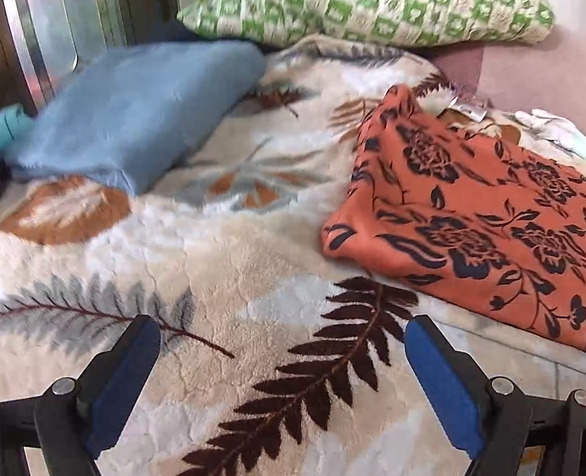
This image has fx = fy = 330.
1. I'd like to know the distance between the small pale tag near (468,107) and the surface at (271,202).
A) 83.7 centimetres
B) 8.3 centimetres
C) 17.9 centimetres
D) 38.7 centimetres
D)
2. how far away is the small pale tag near (468,107) from the camera in this shot
A) 119.6 centimetres
B) 44.3 centimetres
C) 72.7 centimetres
B)
3. So how far away from us is the surface at (383,452) in this picture?
A) 3.6 centimetres
B) 31.8 centimetres
C) 7.4 centimetres
D) 15.3 centimetres
D)
